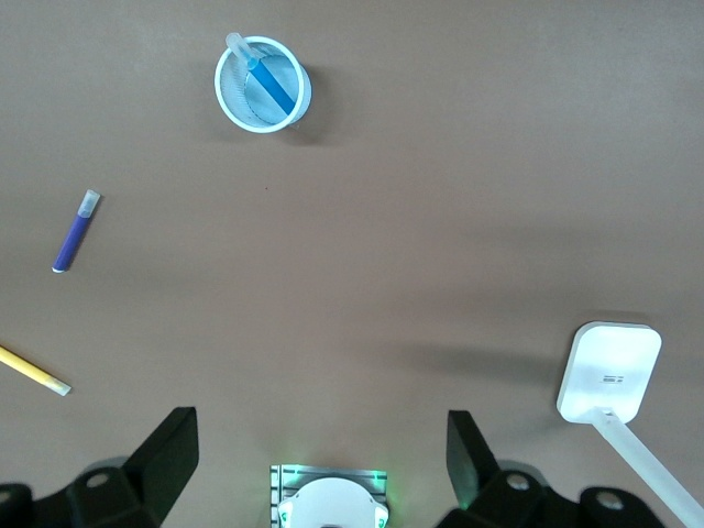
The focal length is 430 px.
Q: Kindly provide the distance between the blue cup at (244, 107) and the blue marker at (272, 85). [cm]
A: 5.4cm
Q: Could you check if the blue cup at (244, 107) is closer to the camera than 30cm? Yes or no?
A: No
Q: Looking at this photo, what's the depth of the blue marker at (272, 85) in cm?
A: 45.5cm
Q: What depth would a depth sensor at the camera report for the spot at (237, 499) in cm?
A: 73.7cm
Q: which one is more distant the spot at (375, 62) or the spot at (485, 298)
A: The spot at (485, 298)
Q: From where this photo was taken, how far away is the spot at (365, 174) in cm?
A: 54.7cm
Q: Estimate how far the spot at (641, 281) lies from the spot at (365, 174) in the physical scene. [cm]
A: 41.4cm
